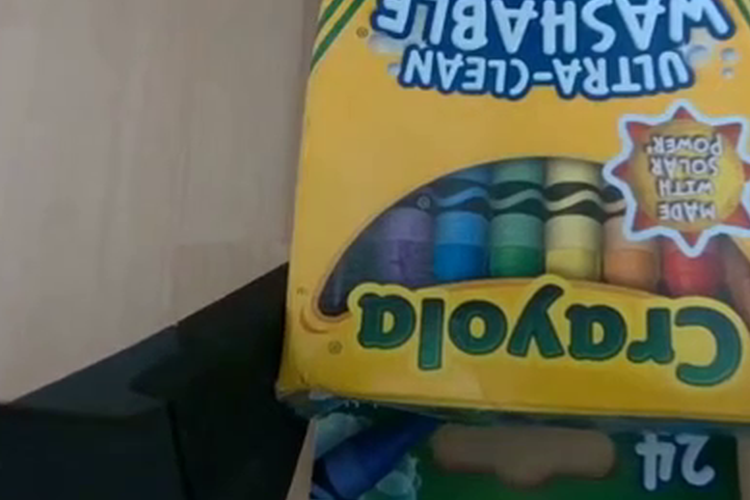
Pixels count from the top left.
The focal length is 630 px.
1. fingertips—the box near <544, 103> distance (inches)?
About 1.3 inches from the box near <544, 103>.
